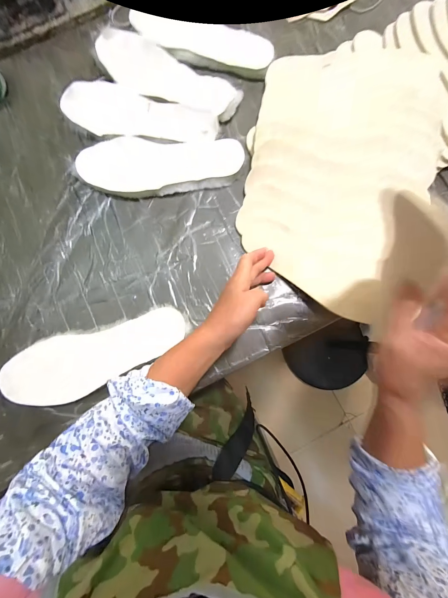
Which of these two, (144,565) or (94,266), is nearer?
(144,565)

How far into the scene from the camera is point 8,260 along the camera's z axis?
1.285 feet

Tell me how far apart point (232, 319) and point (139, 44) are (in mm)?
487

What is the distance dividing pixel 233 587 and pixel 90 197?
1.549ft

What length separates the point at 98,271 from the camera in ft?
1.280

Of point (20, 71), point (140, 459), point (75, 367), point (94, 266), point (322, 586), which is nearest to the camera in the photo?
point (322, 586)

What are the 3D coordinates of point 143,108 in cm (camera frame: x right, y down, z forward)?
(-12.7, -30.0, 40.3)

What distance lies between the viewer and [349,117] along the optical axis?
362 mm

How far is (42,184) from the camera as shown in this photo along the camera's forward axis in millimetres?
412

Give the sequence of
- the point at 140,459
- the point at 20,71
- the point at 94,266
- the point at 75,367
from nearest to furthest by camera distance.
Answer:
the point at 140,459, the point at 75,367, the point at 94,266, the point at 20,71

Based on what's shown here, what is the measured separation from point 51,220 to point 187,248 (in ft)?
0.721

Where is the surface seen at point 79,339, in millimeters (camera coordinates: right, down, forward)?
(-204, 58, 361)

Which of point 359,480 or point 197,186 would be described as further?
point 197,186

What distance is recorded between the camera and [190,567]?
0.177m

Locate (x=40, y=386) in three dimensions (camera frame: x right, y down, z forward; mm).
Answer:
(-249, 119, 347)

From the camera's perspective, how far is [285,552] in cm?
19.1

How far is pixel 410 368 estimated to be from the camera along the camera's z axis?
200mm

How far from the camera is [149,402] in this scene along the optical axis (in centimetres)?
24.3

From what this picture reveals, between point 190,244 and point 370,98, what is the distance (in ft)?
1.106

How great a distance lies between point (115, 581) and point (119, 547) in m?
0.023

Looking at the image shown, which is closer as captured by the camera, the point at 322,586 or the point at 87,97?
the point at 322,586

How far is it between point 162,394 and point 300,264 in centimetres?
26.3

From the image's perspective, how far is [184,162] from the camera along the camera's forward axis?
395 millimetres
